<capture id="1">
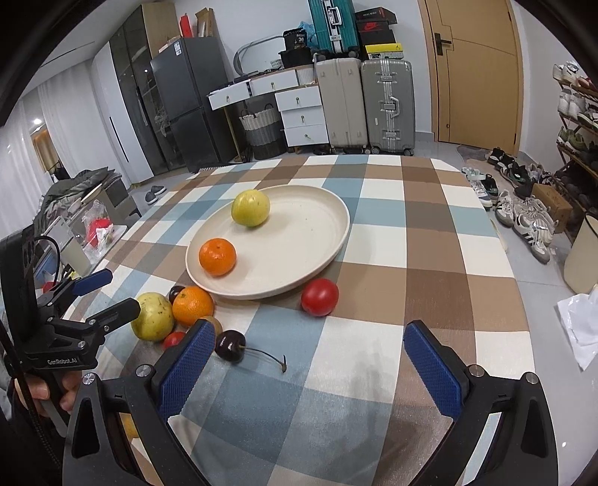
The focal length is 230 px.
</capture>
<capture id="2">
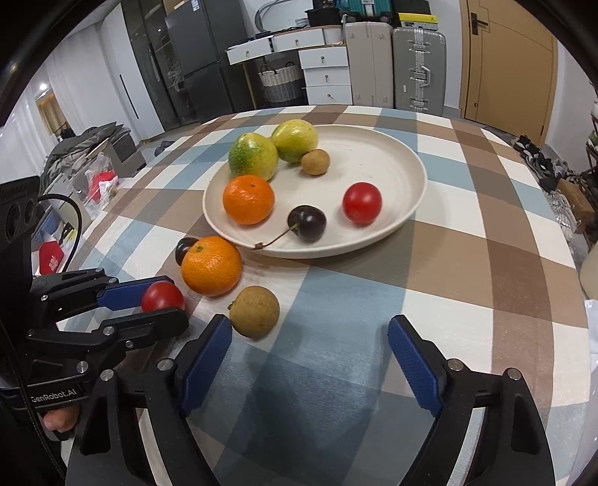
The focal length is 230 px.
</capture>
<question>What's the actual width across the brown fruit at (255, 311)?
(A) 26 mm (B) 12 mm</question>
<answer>(A)</answer>
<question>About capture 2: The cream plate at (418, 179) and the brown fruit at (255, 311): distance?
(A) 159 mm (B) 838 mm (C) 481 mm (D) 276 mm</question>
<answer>(A)</answer>
